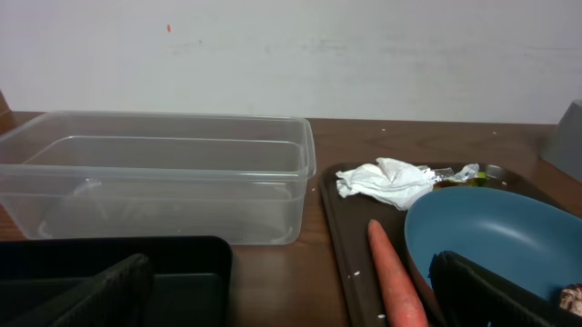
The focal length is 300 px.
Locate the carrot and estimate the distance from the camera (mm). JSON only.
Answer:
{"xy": [399, 276], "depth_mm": 254}

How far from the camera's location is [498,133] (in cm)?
58.7

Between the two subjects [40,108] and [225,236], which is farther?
[40,108]

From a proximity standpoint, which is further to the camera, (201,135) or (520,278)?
(201,135)

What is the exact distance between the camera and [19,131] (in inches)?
12.20

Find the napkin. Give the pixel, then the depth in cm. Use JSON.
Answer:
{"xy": [384, 180], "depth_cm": 38.3}

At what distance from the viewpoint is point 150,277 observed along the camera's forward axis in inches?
3.76

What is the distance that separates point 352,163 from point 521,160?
307mm

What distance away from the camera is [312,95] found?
59.2 cm

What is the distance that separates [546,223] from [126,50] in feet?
2.208

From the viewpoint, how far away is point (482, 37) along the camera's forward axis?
0.541 m

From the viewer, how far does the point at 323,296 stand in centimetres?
26.7

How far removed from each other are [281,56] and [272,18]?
0.219ft

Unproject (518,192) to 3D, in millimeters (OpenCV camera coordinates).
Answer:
(316, 40, 410)

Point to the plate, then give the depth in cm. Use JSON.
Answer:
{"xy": [496, 237], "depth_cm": 32.3}

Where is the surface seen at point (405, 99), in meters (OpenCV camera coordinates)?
(0.228, -0.131, 0.601)

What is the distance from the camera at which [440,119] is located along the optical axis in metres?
0.626

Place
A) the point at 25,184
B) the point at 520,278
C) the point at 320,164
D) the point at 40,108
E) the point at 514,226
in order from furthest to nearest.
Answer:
1. the point at 40,108
2. the point at 320,164
3. the point at 514,226
4. the point at 520,278
5. the point at 25,184

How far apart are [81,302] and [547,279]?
0.376 meters

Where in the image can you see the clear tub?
(155,177)

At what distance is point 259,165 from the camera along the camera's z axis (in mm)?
389
